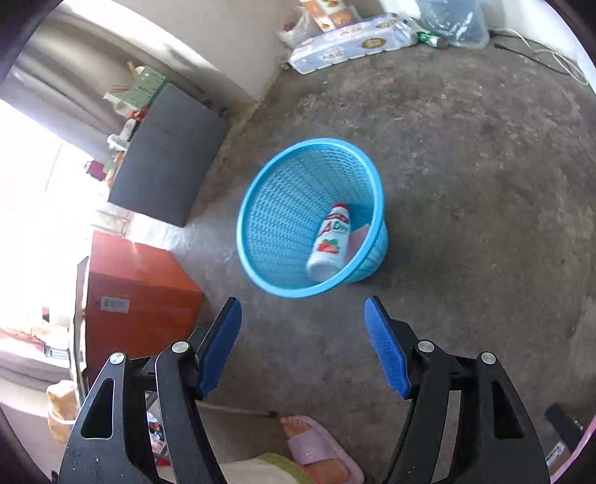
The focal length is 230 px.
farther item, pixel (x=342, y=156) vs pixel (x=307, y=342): pixel (x=307, y=342)
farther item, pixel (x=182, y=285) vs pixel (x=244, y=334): pixel (x=182, y=285)
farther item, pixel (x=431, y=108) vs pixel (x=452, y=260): pixel (x=431, y=108)
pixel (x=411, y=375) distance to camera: 6.4 cm
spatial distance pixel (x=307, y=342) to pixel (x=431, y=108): 68.5 cm
